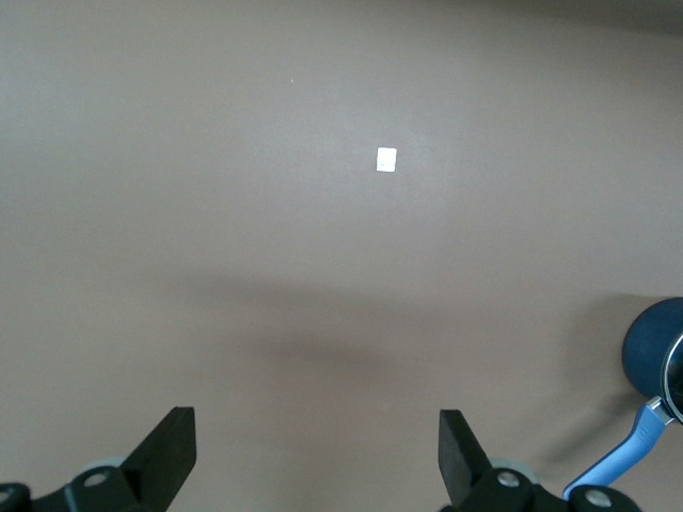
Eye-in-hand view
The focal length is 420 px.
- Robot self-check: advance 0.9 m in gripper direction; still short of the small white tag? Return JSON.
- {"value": false}
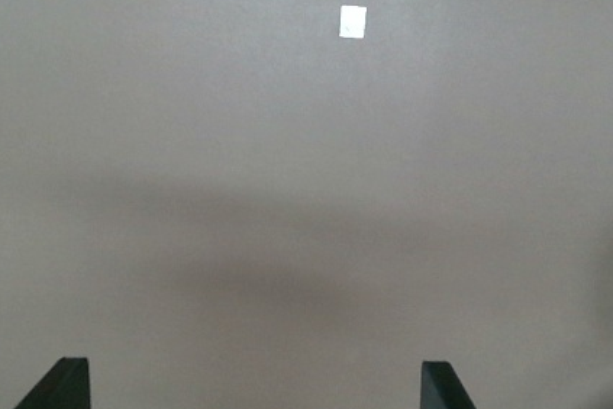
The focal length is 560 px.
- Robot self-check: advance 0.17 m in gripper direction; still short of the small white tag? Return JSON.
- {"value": true}
